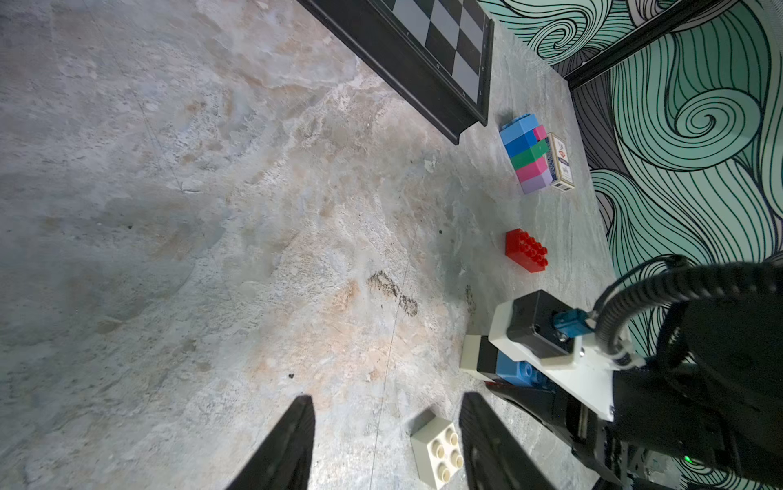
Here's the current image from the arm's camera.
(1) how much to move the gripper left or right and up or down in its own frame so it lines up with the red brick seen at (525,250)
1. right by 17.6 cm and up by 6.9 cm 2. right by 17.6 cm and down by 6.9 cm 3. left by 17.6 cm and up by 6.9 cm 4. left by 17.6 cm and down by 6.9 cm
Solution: 2. right by 17.6 cm and down by 6.9 cm
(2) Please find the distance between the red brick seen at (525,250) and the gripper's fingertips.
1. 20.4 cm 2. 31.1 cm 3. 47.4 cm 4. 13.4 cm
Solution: 2. 31.1 cm
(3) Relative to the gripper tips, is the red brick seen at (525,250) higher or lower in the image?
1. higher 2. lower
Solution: 1. higher
